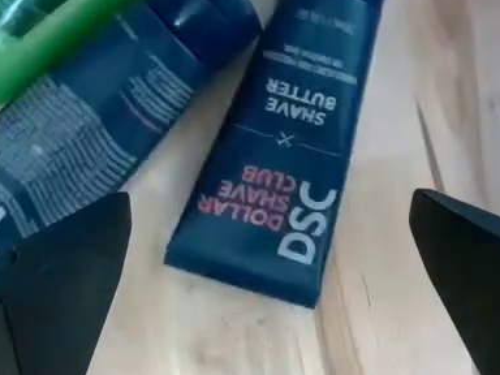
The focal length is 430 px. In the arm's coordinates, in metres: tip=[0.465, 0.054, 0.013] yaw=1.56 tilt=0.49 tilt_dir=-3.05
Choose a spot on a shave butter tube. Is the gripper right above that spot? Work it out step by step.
Shave butter tube: at (251, 237)
Going straight down, the gripper lands at: (279, 213)
Gap right in the picture ~ -0.007 m
Gap up in the picture ~ -0.007 m
Picture right, in the arm's axes = (cos(yaw), sin(yaw)) = (cos(1.56), sin(1.56)) = (0.011, 1.000)
Picture up, in the arm's axes = (-sin(yaw), cos(yaw)) = (-1.000, 0.011)
Move = gap right * picture right + gap up * picture up = -0.007 * (0.011, 1.000) + (-0.007) * (-1.000, 0.011) = (0.007, -0.007) m
New position = tip + move = (0.465, 0.054) + (0.007, -0.007) = (0.472, 0.047) m
Distance to move = sqrt(0.007**2 + (-0.007)**2) = 0.010 m
Lined up (within 0.02 m)? 0.010 < 0.02, so yes
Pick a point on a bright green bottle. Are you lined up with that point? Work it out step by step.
Bright green bottle: at (3, 8)
Going straight down, the gripper lands at: (279, 213)
Gap right in the picture ~ -0.071 m
Gap up in the picture ~ 0.051 m
Picture right, in the arm's axes = (cos(yaw), sin(yaw)) = (cos(1.56), sin(1.56)) = (0.011, 1.000)
Picture up, in the arm's axes = (-sin(yaw), cos(yaw)) = (-1.000, 0.011)
Move = gap right * picture right + gap up * picture up = -0.071 * (0.011, 1.000) + 0.051 * (-1.000, 0.011) = (-0.052, -0.070) m
New position = tip + move = (0.465, 0.054) + (-0.052, -0.070) = (0.413, -0.016) m
Distance to move = sqrt((-0.052)**2 + (-0.070)**2) = 0.087 m
Lined up (within 0.02 m)? 0.087 >= 0.02, so no
